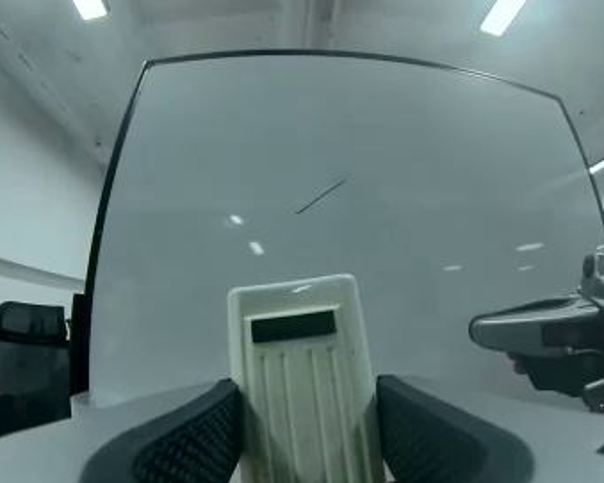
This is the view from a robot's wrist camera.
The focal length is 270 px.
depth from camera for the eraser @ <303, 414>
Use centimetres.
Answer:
8.4 centimetres.
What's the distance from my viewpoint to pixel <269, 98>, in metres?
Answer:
0.567 metres.
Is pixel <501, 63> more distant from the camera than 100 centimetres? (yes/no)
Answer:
Yes.
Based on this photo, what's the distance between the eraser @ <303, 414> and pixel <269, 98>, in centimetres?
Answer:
62.1 centimetres.
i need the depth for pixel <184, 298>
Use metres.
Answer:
0.439 metres.
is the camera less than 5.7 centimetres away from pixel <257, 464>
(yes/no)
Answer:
No.
